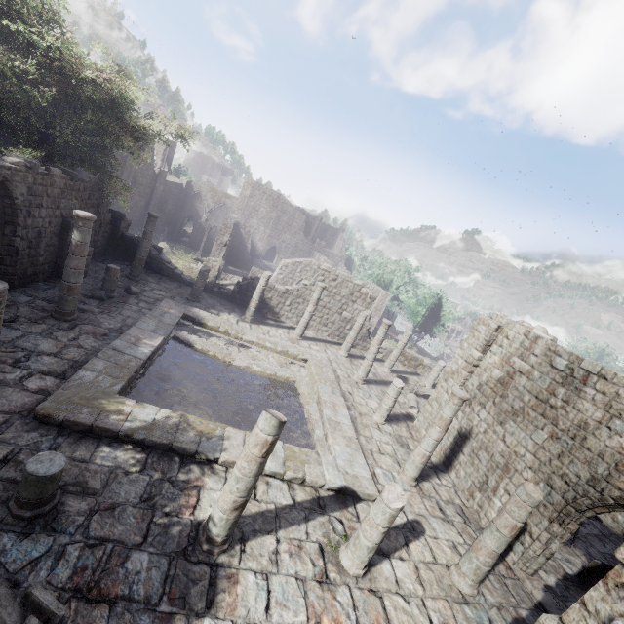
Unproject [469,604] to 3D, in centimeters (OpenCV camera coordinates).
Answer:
(401, 745, 794)

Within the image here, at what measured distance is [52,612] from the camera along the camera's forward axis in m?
4.62

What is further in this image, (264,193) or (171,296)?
(264,193)

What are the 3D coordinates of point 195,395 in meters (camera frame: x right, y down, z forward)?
(-4.17, 2.98, 11.17)

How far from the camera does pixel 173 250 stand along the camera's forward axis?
1455 inches

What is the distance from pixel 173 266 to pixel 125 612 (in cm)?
1886

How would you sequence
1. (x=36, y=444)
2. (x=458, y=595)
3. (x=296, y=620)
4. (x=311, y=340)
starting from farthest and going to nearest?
1. (x=311, y=340)
2. (x=458, y=595)
3. (x=36, y=444)
4. (x=296, y=620)

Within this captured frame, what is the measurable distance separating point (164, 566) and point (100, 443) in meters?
3.41

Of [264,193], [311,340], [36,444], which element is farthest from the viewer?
[264,193]

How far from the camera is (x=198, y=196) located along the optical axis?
47344mm

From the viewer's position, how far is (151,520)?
6453 mm

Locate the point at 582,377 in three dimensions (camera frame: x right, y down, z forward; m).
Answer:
(8.84, 2.15, 10.20)

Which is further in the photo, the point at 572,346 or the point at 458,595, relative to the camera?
the point at 572,346

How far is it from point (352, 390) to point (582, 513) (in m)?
9.70

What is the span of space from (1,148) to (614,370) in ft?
274

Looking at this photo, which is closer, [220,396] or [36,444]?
[36,444]

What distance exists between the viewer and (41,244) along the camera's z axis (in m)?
12.8

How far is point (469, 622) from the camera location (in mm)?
7500

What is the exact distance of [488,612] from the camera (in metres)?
7.97

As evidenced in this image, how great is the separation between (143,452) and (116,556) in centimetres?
251

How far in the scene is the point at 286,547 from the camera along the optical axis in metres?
7.21

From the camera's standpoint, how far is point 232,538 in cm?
671

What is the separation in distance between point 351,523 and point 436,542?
2.94 meters
